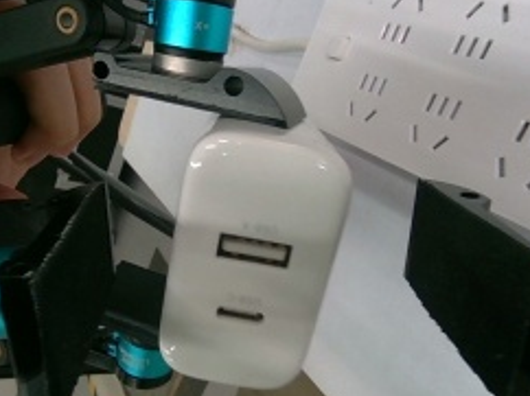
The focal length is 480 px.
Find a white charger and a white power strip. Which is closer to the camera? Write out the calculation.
White charger: pixel (263, 200), depth ≈ 6.7 cm
White power strip: pixel (493, 77), depth ≈ 18.2 cm
Comparison: 6.7 < 18.2
Answer: white charger
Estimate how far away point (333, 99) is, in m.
0.252
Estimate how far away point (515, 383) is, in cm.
8.4
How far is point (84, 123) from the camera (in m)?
0.174
